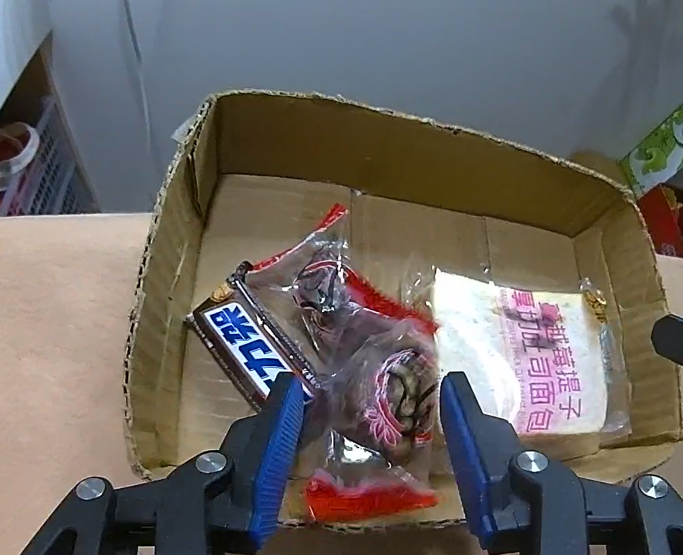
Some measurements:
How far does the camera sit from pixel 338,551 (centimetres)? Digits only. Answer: 16.1
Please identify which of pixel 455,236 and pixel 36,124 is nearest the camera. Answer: pixel 455,236
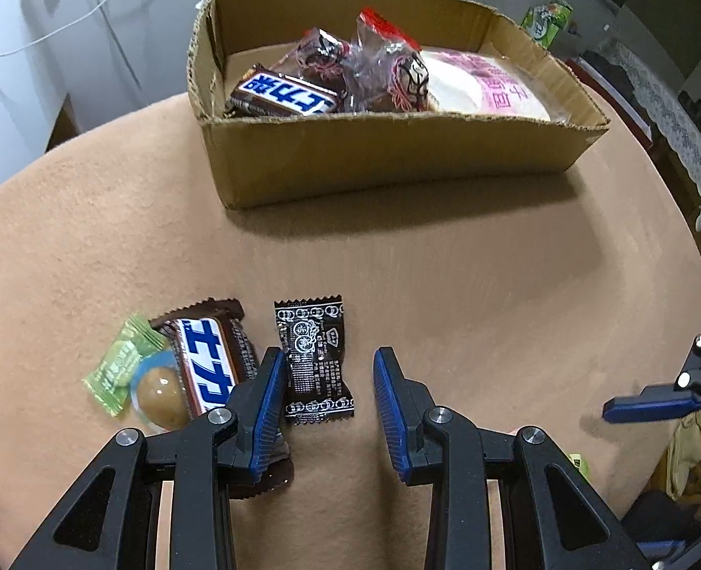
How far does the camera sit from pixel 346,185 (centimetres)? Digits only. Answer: 14.9
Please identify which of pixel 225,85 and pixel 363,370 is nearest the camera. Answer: pixel 363,370
